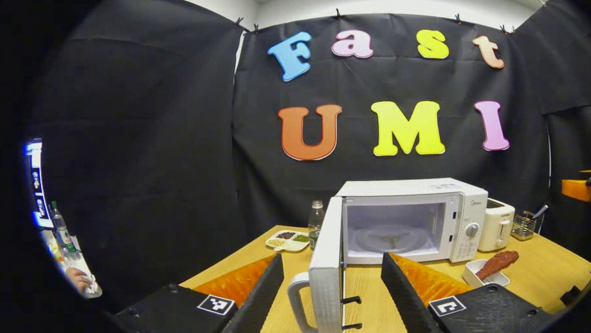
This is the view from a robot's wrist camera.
### distance camera pixel [453, 184]
46 centimetres

### Tell me the distance from the camera to pixel [388, 160].
82 centimetres

### Is pixel [182, 169] nearer than 30 centimetres to the camera or not? (yes/no)
no

